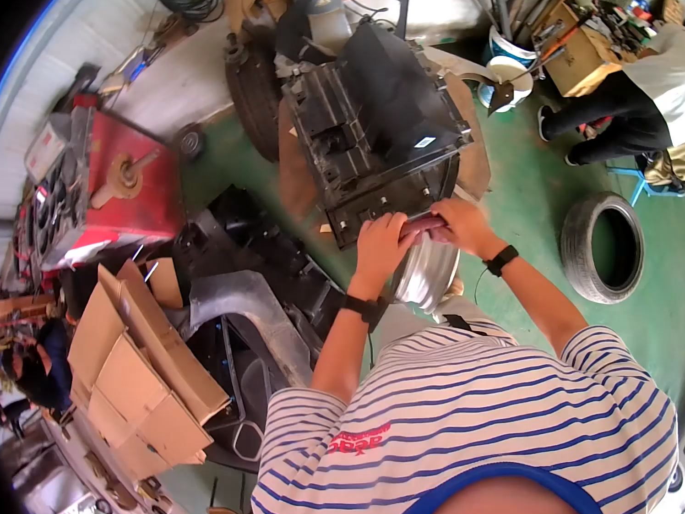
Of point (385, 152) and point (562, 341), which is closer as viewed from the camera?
point (562, 341)

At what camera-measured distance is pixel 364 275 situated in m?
0.46

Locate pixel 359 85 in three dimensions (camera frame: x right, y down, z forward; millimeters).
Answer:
(22, -350, 501)

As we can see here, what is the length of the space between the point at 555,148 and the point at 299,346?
172.4cm

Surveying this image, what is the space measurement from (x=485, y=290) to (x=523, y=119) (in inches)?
42.17

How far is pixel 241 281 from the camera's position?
1052 millimetres

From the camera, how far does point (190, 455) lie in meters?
0.90

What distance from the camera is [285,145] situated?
707 millimetres

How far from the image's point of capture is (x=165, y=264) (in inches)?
49.15

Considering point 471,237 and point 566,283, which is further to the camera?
point 566,283

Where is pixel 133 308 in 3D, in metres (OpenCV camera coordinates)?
(-0.868, 0.188, 0.906)

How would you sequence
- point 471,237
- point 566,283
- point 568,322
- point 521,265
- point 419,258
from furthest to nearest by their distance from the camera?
1. point 566,283
2. point 419,258
3. point 471,237
4. point 521,265
5. point 568,322

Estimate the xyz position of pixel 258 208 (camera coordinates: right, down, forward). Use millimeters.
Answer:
(-426, -243, 1368)

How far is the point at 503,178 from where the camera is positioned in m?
1.33

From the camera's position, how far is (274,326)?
108.5 cm

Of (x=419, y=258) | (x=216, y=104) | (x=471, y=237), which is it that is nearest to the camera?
(x=471, y=237)

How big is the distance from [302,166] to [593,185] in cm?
167.3

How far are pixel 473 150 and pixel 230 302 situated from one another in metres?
0.99

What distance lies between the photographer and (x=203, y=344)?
1220 millimetres

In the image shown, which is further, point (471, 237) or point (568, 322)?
point (471, 237)

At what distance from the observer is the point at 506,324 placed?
1.28 m

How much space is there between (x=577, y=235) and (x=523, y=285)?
3.775 feet

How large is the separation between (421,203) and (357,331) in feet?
1.11
